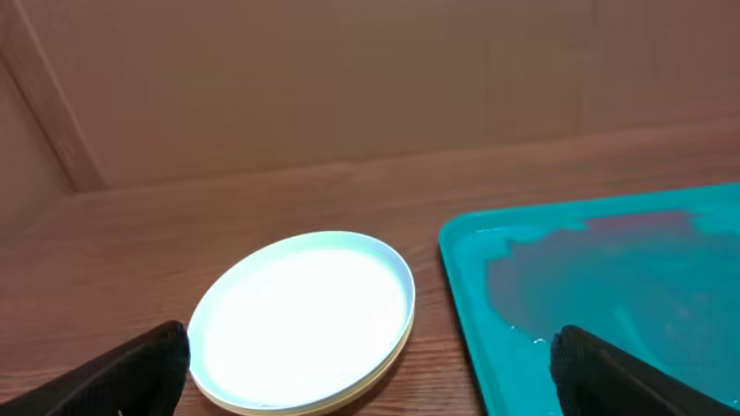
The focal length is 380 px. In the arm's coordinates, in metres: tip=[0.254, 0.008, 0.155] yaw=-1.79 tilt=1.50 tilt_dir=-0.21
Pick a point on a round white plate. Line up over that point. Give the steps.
Round white plate: pixel (302, 319)
Spot straight below the gripper: below the picture
Offset right in the picture ≈ -0.076 m
Offset up in the picture ≈ 0.159 m
Picture right, in the arm's axes = (cos(yaw), sin(yaw)) = (cos(-1.79), sin(-1.79)) = (-0.217, -0.976)
Picture up, in the arm's axes = (-sin(yaw), cos(yaw)) = (0.976, -0.217)
Move = offset right · picture right + offset up · picture up = -0.076 · (-0.217, -0.976) + 0.159 · (0.976, -0.217) = (0.172, 0.040) m
Target = tip + move = (0.254, 0.008) + (0.172, 0.040) = (0.426, 0.048) m
Distance to move = √(0.172² + 0.040²) = 0.177 m
Already lined up (within 0.02 m)? 0.177 ≥ 0.02, so no
